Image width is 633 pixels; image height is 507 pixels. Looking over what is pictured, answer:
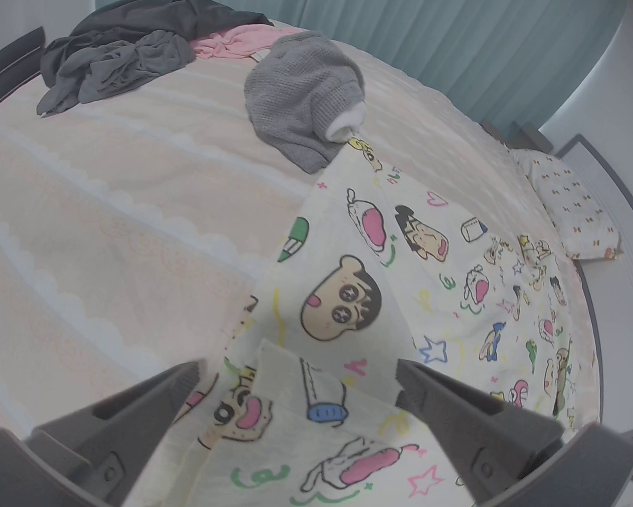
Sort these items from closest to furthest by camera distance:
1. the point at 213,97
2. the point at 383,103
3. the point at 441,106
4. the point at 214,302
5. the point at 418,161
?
the point at 214,302
the point at 213,97
the point at 418,161
the point at 383,103
the point at 441,106

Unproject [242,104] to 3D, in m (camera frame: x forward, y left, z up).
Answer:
(0.210, 0.082, 0.175)

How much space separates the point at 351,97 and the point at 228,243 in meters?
0.166

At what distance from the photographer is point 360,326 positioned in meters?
0.113

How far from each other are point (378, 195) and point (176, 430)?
20.1 centimetres

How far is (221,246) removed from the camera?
0.405ft

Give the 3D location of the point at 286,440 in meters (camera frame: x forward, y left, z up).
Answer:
(0.065, 0.010, -0.072)

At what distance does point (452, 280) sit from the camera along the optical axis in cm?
17.3

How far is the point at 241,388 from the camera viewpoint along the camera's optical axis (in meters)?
0.078

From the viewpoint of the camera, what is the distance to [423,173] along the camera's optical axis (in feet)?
0.851

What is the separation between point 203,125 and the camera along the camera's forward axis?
0.172 m

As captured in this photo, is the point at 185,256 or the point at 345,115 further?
the point at 345,115

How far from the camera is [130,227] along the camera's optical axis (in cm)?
10.7

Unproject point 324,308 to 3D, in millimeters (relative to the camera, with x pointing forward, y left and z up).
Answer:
(118, -5, -31)

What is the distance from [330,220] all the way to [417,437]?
141 millimetres

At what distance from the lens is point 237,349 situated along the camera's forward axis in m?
0.095

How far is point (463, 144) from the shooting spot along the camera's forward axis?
1.330 feet

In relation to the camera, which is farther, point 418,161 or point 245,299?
point 418,161

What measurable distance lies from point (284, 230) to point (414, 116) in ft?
1.419

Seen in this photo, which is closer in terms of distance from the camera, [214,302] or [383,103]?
[214,302]

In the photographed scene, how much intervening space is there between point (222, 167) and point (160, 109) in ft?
0.414

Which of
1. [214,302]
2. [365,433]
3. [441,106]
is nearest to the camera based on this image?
[365,433]

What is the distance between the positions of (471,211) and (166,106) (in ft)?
1.319
